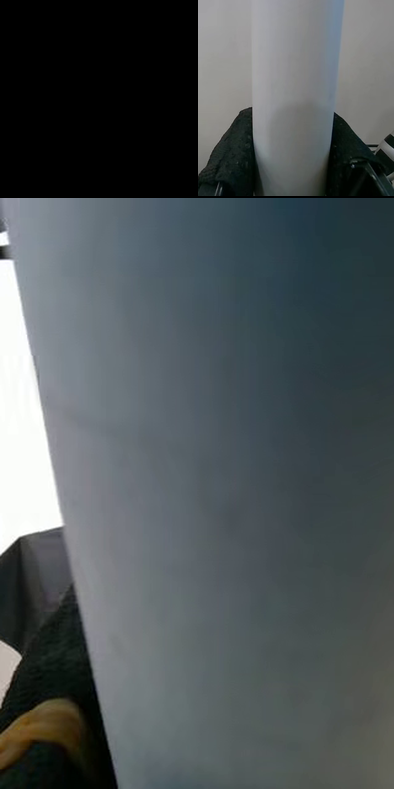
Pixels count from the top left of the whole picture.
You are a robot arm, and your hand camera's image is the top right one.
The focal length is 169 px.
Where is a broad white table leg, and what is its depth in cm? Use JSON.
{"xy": [294, 93], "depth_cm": 5.6}
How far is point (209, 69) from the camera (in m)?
0.399
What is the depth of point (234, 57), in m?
0.392
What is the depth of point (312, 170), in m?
0.061
